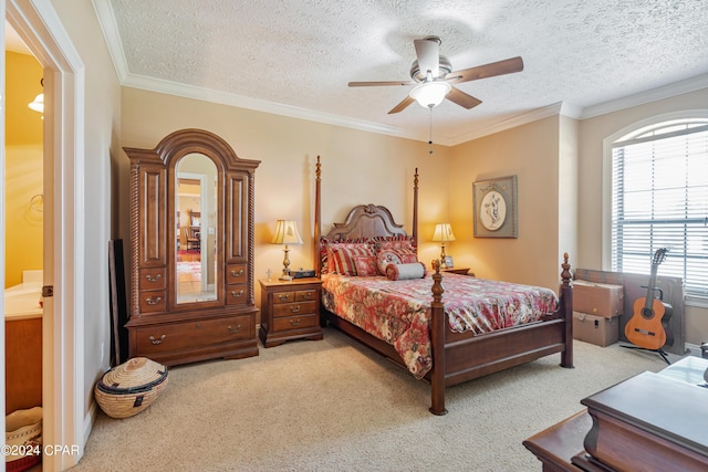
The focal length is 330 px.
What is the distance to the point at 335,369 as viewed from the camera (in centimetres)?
303

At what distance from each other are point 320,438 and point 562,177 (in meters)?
4.06

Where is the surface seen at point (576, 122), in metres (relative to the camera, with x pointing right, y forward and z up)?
(2.91, 4.25, 1.49)

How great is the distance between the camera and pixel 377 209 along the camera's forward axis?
15.8 feet

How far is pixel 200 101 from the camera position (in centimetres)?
375

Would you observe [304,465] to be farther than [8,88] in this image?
No

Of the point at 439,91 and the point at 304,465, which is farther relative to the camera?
the point at 439,91

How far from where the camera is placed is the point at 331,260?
4184 millimetres

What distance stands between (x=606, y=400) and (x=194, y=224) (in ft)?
10.7

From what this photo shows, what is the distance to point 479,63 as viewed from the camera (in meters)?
3.12

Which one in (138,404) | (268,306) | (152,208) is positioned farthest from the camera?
(268,306)

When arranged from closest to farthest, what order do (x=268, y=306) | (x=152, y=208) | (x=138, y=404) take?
(x=138, y=404), (x=152, y=208), (x=268, y=306)

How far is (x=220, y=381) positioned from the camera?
278 cm

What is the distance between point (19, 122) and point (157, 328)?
6.61ft

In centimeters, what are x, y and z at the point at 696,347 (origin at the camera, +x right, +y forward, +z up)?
(349, 332, -114)

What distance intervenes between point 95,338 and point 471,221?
484 cm

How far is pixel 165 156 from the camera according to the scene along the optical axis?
2953 mm

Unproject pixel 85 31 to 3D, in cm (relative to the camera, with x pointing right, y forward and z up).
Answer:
(-170, 206, 130)

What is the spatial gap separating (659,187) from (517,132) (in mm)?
1734

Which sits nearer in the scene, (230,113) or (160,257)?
(160,257)

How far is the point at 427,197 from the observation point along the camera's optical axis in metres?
5.40

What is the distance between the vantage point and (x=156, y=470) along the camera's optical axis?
1771 millimetres

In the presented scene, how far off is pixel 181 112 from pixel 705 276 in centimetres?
583
